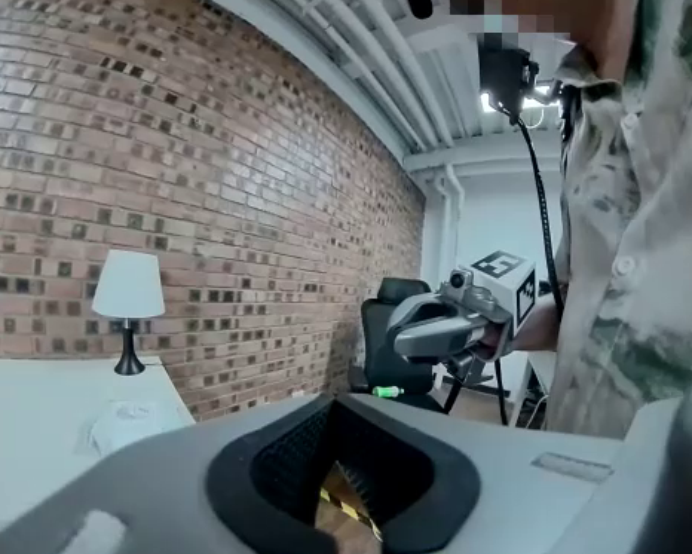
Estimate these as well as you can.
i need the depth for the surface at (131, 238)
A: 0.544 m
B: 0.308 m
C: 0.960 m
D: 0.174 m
A
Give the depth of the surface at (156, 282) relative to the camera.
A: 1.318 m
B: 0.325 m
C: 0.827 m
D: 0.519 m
D
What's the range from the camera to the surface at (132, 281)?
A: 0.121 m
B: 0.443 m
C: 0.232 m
B
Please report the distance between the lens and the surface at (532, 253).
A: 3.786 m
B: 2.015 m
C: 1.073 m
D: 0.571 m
B
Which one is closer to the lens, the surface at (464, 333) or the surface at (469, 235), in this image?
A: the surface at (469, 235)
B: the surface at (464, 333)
B
